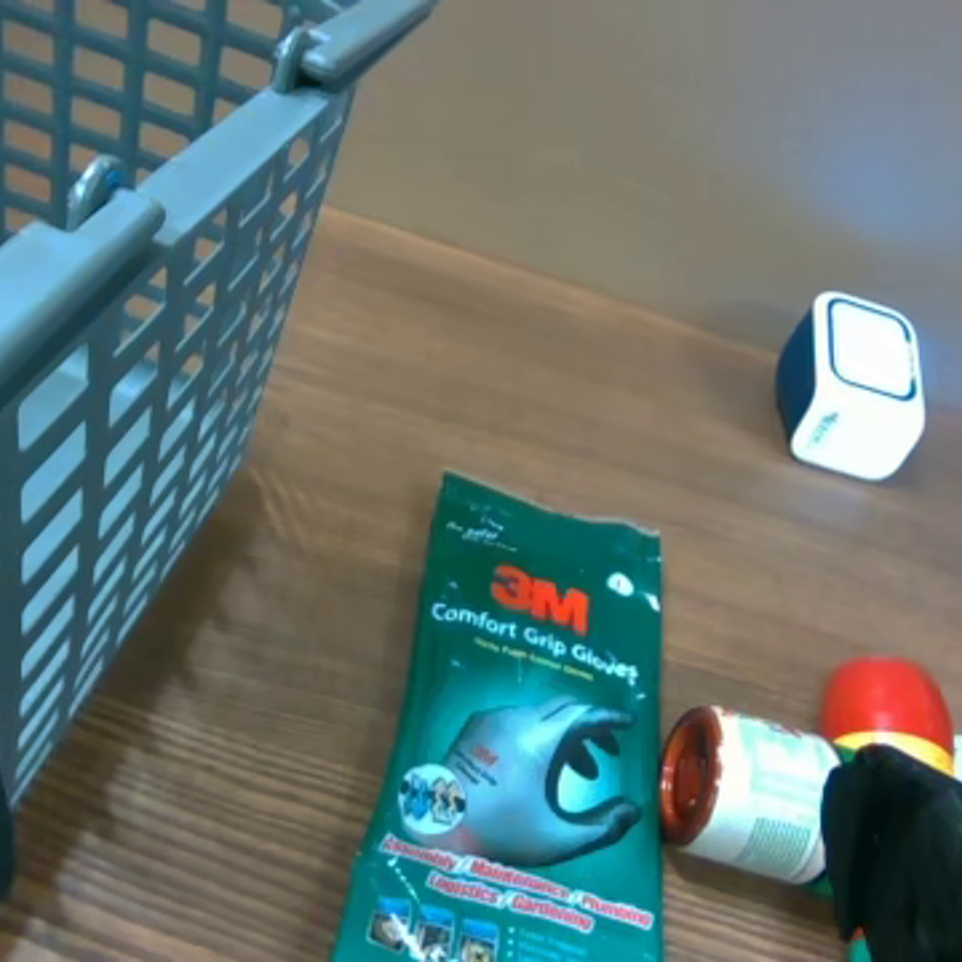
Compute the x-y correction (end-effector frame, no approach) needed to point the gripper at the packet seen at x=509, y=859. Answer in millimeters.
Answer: right 32 and down 224
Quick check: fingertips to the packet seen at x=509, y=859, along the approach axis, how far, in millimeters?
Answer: 182
